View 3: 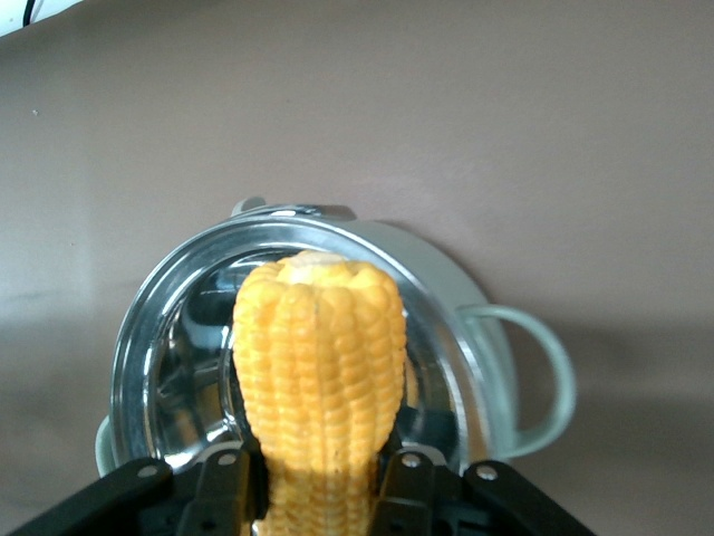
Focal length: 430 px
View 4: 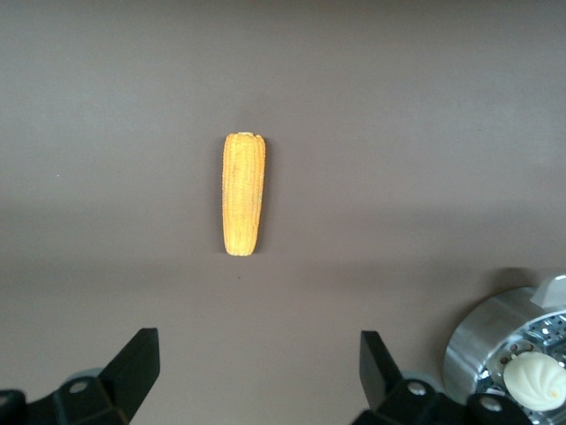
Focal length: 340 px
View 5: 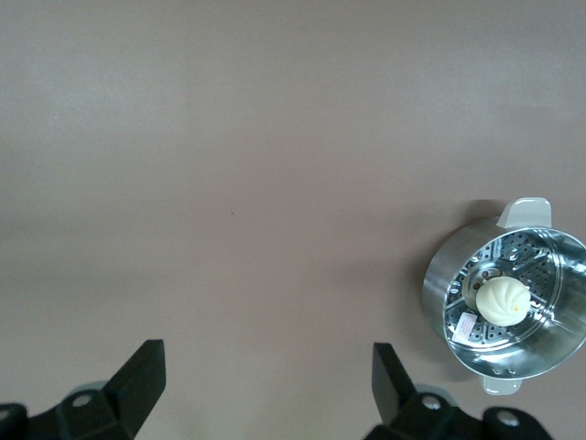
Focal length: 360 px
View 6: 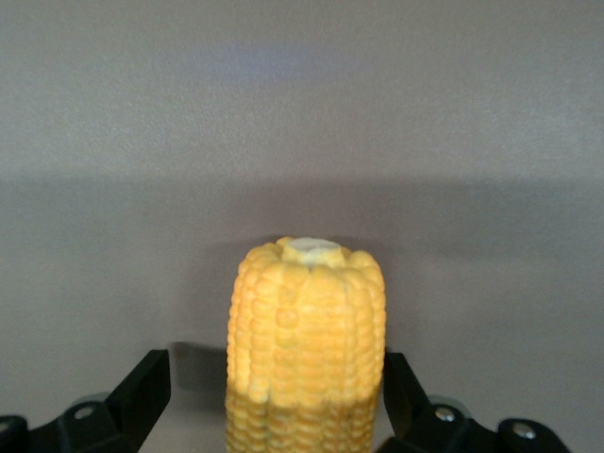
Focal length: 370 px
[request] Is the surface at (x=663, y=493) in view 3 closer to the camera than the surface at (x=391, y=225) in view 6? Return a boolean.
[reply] false
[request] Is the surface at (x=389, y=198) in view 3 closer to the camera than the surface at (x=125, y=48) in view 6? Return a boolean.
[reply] false
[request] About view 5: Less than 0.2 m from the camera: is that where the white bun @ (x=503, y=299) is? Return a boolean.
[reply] false
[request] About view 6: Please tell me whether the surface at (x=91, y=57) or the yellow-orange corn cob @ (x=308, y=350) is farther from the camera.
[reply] the surface at (x=91, y=57)
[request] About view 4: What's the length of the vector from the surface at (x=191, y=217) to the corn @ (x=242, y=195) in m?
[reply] 0.09 m
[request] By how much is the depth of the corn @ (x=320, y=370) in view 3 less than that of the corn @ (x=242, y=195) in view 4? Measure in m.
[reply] 0.31 m
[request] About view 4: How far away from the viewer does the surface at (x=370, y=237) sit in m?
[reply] 0.47 m
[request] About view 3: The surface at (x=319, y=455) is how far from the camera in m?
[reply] 0.12 m
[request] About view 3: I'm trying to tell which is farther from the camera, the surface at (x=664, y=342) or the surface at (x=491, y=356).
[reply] the surface at (x=664, y=342)
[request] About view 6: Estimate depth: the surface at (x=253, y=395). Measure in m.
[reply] 0.11 m
